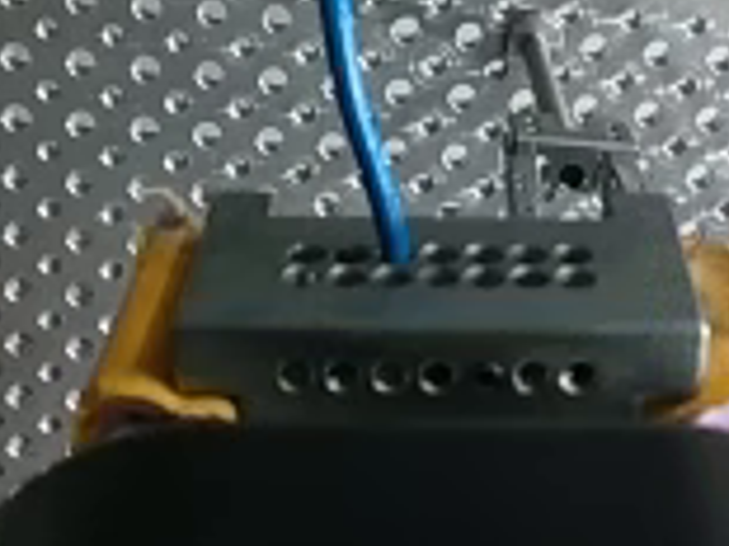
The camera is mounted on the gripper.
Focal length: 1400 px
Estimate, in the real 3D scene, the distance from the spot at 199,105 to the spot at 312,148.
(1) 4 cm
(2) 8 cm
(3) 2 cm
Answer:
1
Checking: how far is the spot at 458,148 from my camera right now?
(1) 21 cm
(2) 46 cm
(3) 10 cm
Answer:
2
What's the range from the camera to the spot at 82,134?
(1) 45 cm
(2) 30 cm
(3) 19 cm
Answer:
1
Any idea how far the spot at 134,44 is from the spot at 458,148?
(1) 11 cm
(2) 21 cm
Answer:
1
